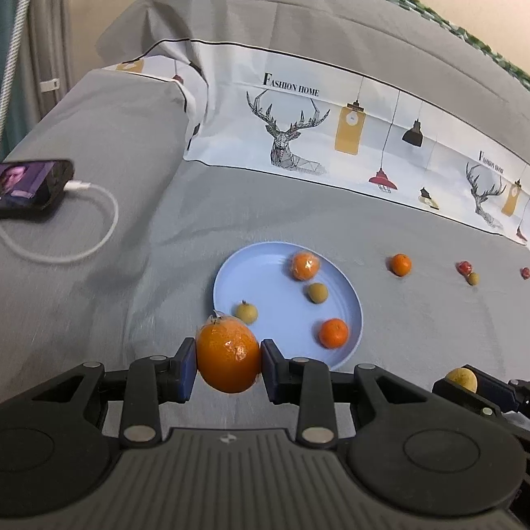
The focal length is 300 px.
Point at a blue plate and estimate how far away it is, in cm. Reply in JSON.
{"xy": [256, 274], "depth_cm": 40.9}
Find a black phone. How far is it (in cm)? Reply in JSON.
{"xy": [25, 188], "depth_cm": 21.4}
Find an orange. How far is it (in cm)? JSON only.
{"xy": [229, 357], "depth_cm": 12.9}
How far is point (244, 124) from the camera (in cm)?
61.5
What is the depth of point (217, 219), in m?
0.473
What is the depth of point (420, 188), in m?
0.641
